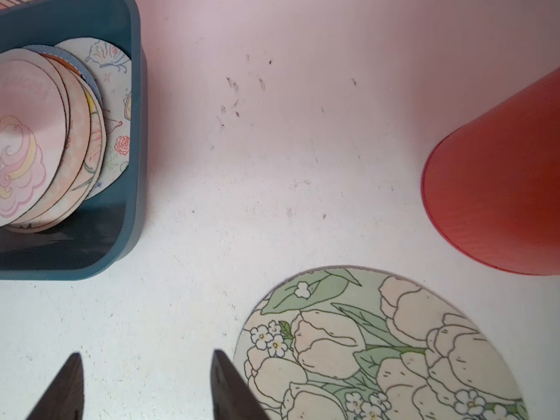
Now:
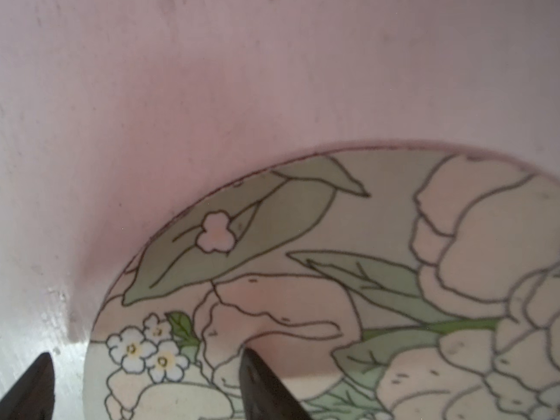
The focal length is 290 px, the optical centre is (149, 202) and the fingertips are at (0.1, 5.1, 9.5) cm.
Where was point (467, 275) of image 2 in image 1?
[406, 325]
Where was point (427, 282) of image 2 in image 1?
[390, 326]
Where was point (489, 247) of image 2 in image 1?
[412, 314]
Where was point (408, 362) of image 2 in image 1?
[389, 365]
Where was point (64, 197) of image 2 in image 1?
[243, 267]
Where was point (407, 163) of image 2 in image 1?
[374, 276]
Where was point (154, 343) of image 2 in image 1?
[272, 335]
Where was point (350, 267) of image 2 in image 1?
[357, 314]
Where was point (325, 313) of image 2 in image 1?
[349, 333]
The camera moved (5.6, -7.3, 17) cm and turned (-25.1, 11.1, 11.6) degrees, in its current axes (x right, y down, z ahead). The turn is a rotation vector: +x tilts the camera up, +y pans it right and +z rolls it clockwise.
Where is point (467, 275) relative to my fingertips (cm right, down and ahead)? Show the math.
In image 1: (406, 325)
Lens distortion: small
With the camera's turn undone = (406, 325) rotated by (25.1, -11.1, -11.6) degrees = (315, 146)
Shift in x = 315 - 467 = -152 px
Pixels from centre = 315 - 149 = 166 px
Depth = (focal length * move right - pixels from centre * move ahead) / shift = (290 * 5.6 - 166 * 17) / (-152) = (1624 - 2822) / (-152) = -1198 / (-152) = 7.9 cm
Right of the camera = (x - centre x) * depth / focal length = (467 - 149) * 7.9 / 290 = 8.7 cm
Down from the camera = (y - centre y) * depth / focal length = (275 - 202) * 7.9 / 290 = 2.0 cm
Offset = (right, down, depth) - fingertips = (8.7, 2.0, 7.9) - (0.1, 5.1, 9.5) = (8.6, -3.1, -1.6) cm
Would the fingertips close on that exact spot? no
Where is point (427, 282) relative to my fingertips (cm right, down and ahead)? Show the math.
In image 1: (390, 326)
Lens distortion: small, but non-square pixels can throw off triangulation
Estimated depth ≈ 8.3 cm
Right of the camera = (x - centre x) * depth / focal length = (427 - 149) * 8.3 / 290 = 8.0 cm
Down from the camera = (y - centre y) * depth / focal length = (282 - 202) * 8.3 / 290 = 2.3 cm
Offset = (right, down, depth) - fingertips = (8.0, 2.3, 8.3) - (0.1, 5.1, 9.5) = (7.9, -2.8, -1.2) cm
Would the fingertips close on that exact spot? no
